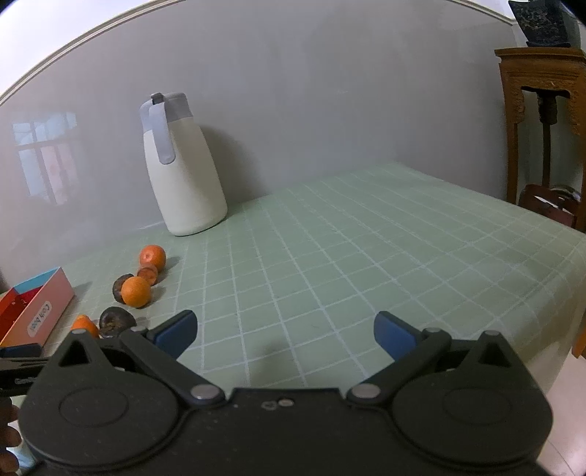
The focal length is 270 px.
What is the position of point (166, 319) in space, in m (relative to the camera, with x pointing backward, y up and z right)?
(-0.261, -0.073, -0.127)

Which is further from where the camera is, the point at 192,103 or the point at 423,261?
the point at 192,103

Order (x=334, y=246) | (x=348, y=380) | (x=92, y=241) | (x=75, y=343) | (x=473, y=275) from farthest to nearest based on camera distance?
1. (x=92, y=241)
2. (x=334, y=246)
3. (x=473, y=275)
4. (x=348, y=380)
5. (x=75, y=343)

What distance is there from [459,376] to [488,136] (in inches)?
36.28

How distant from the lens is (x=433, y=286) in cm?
21.1

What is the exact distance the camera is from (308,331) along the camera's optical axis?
0.206m

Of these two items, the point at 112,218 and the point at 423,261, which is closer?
the point at 423,261

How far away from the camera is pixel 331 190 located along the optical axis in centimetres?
51.3

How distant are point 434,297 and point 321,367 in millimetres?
110

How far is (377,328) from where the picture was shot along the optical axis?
4.89 inches

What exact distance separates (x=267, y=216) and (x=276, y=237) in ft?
0.324

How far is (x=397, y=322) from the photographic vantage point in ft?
0.357

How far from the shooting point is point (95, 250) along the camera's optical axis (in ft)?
1.802

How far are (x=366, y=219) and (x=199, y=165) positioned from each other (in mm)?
287

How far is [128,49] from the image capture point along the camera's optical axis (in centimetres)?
38.9

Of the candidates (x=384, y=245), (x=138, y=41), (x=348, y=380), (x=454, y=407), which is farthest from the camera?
(x=138, y=41)

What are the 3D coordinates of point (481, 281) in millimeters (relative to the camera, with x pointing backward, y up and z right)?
(-194, -28, 171)

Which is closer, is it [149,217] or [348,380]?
[348,380]

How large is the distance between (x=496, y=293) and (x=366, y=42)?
1.978 feet

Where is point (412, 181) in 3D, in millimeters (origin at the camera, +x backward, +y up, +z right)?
(-477, 134, 244)

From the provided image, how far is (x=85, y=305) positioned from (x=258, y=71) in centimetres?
53.7

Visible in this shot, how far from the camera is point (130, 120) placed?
45.9 cm

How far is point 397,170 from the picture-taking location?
1.804 feet
